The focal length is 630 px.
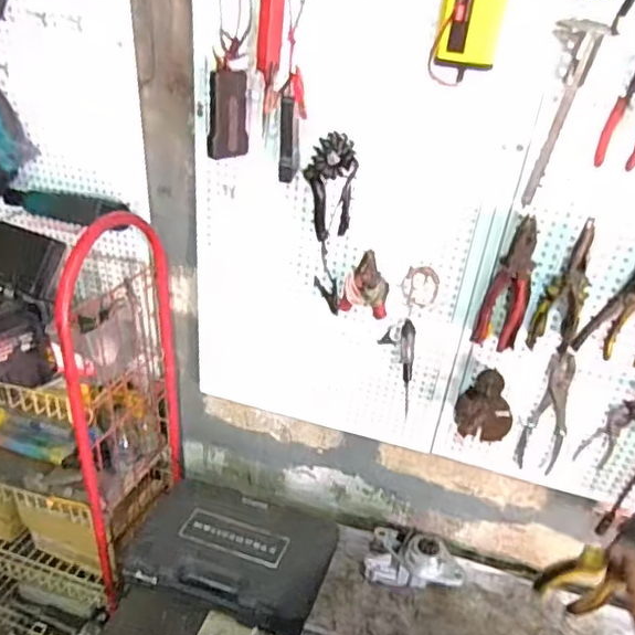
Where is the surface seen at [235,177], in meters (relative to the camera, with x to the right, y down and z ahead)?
(-0.144, -0.228, 1.139)

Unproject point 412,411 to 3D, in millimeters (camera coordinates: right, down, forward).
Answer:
(181, 189, 1218)

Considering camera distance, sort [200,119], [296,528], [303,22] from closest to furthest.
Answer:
[303,22]
[200,119]
[296,528]

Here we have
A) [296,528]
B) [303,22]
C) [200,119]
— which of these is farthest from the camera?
[296,528]

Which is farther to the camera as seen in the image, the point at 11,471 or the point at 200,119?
the point at 11,471

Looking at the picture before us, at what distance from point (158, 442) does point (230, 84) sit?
0.774m

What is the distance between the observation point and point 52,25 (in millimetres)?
1090

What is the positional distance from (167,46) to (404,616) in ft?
3.604

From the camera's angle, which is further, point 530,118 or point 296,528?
point 296,528

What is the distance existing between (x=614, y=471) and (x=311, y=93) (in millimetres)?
821

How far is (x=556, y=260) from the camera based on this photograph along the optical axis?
101.5 centimetres

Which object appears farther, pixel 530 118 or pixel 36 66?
pixel 36 66

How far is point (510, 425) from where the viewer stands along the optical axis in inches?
44.68

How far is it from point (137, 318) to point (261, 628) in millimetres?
645

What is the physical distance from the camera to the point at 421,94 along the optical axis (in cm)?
96.6

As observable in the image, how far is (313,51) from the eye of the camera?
0.962 m

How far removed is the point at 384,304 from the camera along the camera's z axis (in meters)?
1.110

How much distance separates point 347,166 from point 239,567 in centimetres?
75.4

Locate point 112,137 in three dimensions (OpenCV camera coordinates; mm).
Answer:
(-371, -309, 1190)

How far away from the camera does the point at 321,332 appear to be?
1221 mm

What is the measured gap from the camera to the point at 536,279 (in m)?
1.034

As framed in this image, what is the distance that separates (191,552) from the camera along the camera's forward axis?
118.1cm

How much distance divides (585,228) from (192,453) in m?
1.012
